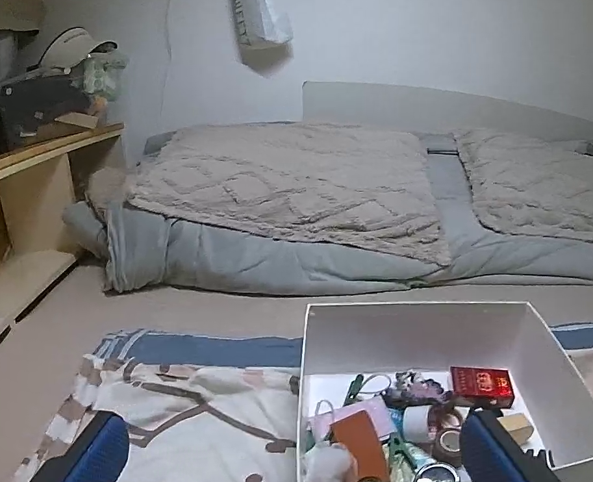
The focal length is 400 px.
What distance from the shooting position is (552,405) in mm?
379

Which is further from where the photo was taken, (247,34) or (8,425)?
(247,34)

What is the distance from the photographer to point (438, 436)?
37.9 centimetres

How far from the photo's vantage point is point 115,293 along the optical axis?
766mm

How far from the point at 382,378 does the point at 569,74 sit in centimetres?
125.9

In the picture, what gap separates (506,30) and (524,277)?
2.641 feet

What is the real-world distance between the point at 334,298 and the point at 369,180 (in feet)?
0.952

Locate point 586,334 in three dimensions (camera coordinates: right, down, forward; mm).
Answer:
(542, 150, 586)

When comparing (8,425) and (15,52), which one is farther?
(15,52)

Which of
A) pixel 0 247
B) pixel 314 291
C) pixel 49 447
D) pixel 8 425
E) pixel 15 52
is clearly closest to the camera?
pixel 49 447

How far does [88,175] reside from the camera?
47.49 inches

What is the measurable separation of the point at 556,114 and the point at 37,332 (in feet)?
5.110

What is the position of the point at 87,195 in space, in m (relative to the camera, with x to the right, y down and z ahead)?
(-0.497, -0.124, 0.862)

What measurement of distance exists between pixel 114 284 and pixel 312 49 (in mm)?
837

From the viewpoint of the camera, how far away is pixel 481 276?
0.825 metres

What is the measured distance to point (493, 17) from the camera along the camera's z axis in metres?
1.011

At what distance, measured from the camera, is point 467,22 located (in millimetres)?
1025

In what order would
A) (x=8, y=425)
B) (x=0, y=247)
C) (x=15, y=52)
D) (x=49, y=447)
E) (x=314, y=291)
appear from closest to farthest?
(x=49, y=447) < (x=8, y=425) < (x=314, y=291) < (x=0, y=247) < (x=15, y=52)

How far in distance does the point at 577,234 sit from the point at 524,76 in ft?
1.905

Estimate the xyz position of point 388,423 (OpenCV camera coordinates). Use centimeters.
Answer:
(10.6, 20.5, 41.1)

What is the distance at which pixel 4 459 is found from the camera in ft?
1.128

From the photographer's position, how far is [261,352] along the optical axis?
0.566 metres

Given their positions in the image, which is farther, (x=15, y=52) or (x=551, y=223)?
(x=15, y=52)
